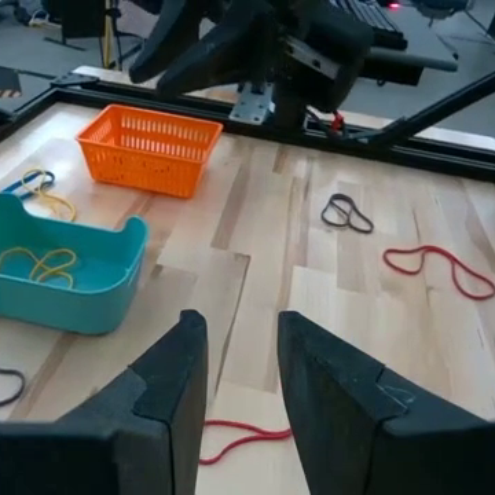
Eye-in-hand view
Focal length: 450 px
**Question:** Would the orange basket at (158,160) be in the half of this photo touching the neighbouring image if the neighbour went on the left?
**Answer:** Yes

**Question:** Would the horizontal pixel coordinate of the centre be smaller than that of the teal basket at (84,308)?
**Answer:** No

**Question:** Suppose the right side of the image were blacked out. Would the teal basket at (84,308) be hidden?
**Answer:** No

